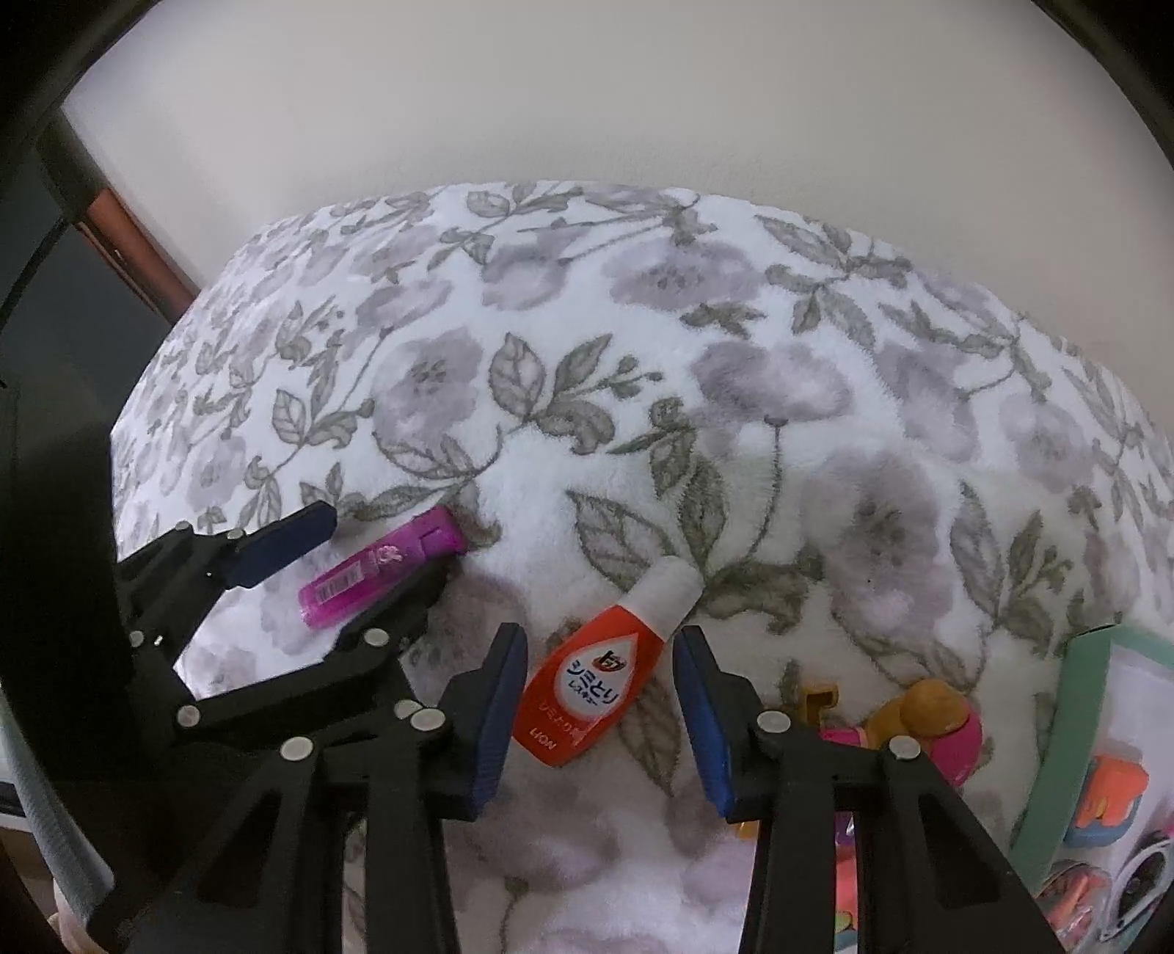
The camera sees the orange white-capped squeeze bottle at a depth of 12.6 centimetres.
The orange white-capped squeeze bottle is approximately 2.6 centimetres in width.
